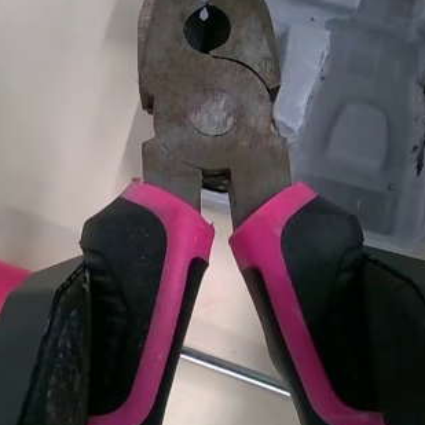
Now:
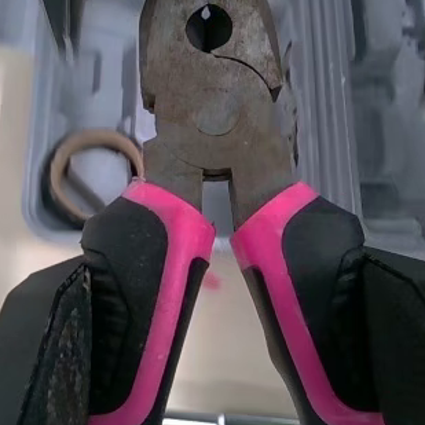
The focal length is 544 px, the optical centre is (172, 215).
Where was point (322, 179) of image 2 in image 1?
out of view
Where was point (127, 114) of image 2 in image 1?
hidden
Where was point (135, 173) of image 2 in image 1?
hidden
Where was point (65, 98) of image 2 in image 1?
hidden
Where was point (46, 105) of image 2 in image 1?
hidden
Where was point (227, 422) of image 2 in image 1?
hidden
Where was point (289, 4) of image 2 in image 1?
out of view
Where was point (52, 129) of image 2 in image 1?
hidden
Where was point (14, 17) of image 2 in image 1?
out of view
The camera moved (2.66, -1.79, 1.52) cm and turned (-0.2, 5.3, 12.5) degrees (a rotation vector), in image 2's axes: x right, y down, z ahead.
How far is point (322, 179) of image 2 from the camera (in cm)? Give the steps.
Match in image 1: out of view, so can't triangulate
Estimated depth: about 21.6 cm
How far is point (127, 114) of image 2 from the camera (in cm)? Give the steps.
Match in image 1: hidden, so can't triangulate
Estimated depth: about 22.7 cm
